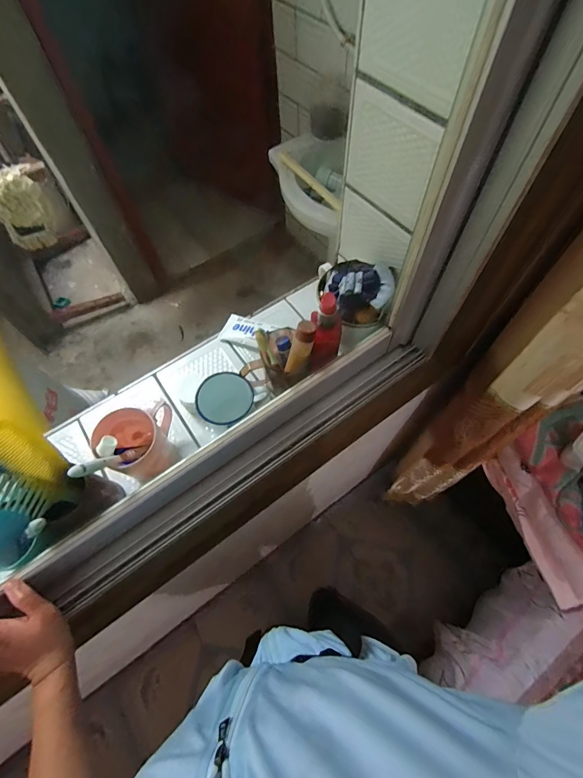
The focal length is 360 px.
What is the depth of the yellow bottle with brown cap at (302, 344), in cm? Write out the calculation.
Opposite edges: (307, 320), (294, 375)
Real size ~ 8.3 cm
Size in the image = sqrt((307 - 294)**2 + (375 - 320)**2) = 57 px
Distance from the camera = focal length * real size / size in the image = 360 * 8.3 / 57 = 52.4 cm
